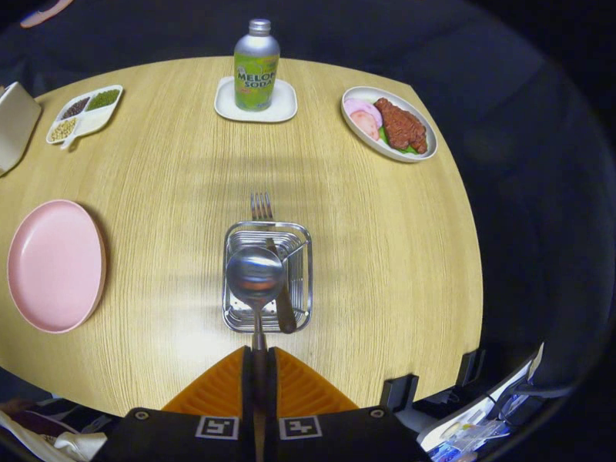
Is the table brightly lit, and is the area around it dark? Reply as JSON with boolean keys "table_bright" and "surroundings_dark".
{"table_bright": true, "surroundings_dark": true}

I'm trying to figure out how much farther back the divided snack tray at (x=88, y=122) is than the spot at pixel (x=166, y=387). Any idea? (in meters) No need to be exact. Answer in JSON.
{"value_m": 0.07}

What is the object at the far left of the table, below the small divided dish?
A pink plate

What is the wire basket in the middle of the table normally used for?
Holding cutlery or other small items

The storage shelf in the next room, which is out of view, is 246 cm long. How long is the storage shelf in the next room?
The storage shelf in the next room is 246 cm long.

